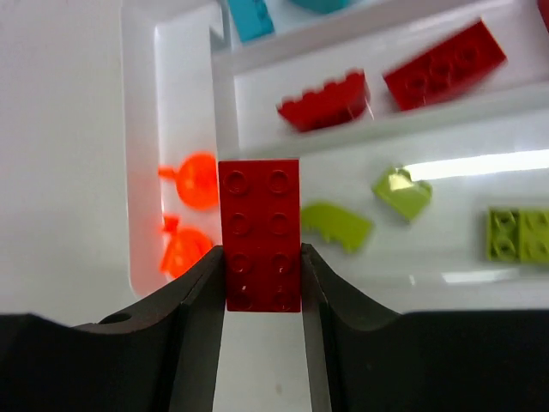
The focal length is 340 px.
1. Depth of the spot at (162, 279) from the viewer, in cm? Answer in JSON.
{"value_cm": 29.4}
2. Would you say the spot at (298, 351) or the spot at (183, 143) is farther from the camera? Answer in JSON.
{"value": "spot at (183, 143)"}
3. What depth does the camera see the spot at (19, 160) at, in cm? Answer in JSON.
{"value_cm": 41.2}
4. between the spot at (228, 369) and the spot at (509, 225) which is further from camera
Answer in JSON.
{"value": "spot at (228, 369)"}
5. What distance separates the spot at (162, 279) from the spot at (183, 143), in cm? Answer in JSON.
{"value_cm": 12.3}
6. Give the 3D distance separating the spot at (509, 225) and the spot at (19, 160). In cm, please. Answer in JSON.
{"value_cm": 50.5}
